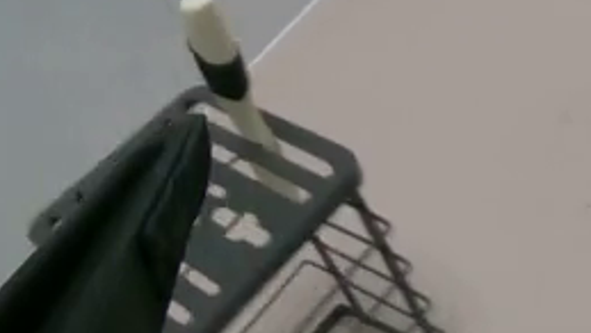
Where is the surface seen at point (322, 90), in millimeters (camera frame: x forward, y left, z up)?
(819, -32, 83)

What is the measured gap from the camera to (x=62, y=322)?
0.090m

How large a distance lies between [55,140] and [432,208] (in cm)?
39.5

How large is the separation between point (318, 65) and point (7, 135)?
12.76 inches

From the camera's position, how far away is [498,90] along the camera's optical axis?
2.172 feet

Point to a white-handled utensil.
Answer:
(222, 69)

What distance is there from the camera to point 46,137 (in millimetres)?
776

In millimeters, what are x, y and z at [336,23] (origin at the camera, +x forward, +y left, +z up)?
(941, -54, 178)

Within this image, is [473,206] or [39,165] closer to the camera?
[473,206]

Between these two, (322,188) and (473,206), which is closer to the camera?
(322,188)

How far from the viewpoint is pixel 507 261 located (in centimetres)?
49.9

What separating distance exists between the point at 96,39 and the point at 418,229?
1.356ft

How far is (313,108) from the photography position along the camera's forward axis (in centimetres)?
79.6

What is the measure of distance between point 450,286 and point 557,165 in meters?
0.132

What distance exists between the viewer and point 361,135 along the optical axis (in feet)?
2.328

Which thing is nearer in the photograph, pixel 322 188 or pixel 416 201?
pixel 322 188

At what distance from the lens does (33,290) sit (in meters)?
0.094

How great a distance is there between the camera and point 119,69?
32.48 inches
